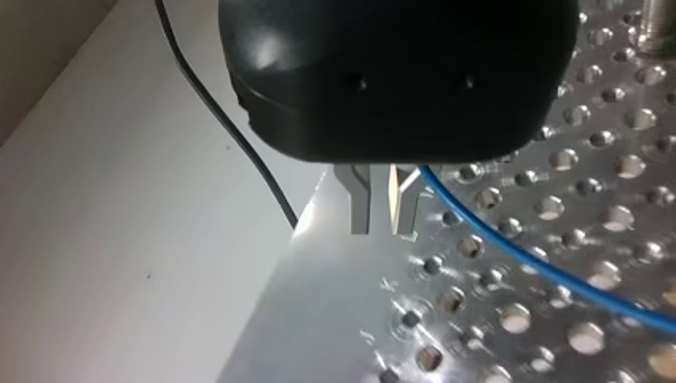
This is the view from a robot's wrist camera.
Prompt: Distance of the spot at 56,146 from the lens?
Response: 1.76 metres

Prompt: How far away from the viewer does the spot at 126,221 sit?
Response: 1.38 metres

Prompt: Depth of the spot at 314,281 from the viewer?
Response: 0.18 metres

Prompt: Please estimate how far the spot at 56,146 lies from the spot at 75,39.
Response: 0.57 metres

